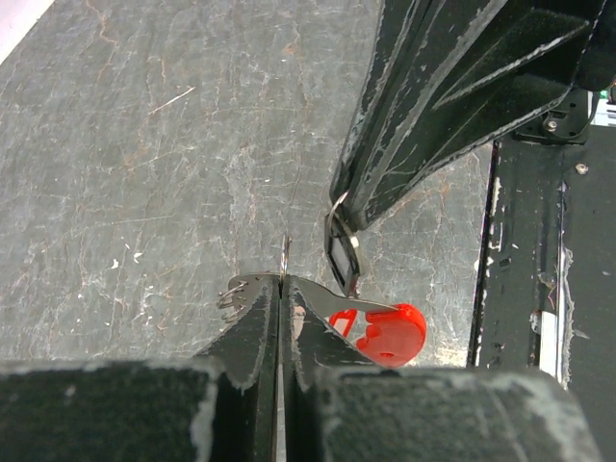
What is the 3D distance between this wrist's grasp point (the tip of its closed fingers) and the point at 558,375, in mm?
296

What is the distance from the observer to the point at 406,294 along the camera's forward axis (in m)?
0.381

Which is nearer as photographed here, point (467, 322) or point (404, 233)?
point (467, 322)

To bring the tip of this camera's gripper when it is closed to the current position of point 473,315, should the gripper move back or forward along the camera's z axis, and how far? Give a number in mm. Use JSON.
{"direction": "forward", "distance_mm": 221}

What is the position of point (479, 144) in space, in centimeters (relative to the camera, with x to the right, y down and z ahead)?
(5.2, -2.6, 12.9)

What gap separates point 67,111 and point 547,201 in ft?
1.911

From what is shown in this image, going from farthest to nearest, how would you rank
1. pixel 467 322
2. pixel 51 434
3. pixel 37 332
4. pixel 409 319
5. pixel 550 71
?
1. pixel 37 332
2. pixel 467 322
3. pixel 409 319
4. pixel 550 71
5. pixel 51 434

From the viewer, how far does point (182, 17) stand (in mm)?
610

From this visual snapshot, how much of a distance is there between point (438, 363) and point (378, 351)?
0.197 metres

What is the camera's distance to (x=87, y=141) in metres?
0.510

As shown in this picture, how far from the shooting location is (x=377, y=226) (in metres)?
0.416

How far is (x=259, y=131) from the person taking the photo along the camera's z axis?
1.604 ft

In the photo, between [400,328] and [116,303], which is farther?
[116,303]

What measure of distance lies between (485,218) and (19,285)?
483 millimetres

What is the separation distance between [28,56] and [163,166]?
344 millimetres

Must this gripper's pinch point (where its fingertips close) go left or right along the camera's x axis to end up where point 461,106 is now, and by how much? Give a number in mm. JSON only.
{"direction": "right", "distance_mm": 54}

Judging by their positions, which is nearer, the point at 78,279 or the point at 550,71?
the point at 550,71

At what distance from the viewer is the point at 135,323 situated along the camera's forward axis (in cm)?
39.0

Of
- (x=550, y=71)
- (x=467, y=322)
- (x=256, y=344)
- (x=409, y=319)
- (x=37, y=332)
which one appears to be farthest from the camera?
(x=37, y=332)

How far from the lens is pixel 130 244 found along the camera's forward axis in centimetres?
43.2

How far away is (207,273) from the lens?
1.340 feet

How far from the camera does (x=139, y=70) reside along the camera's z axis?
0.564 metres

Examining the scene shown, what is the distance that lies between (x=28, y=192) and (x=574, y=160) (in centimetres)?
60.5

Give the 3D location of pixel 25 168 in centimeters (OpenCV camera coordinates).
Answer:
(-35.4, -7.8, 49.9)

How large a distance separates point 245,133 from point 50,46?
0.380 m

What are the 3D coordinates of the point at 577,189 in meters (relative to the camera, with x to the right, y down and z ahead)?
(0.260, -0.040, 0.413)

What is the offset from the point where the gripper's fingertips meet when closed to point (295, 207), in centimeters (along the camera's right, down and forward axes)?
(-0.4, -4.4, 28.6)
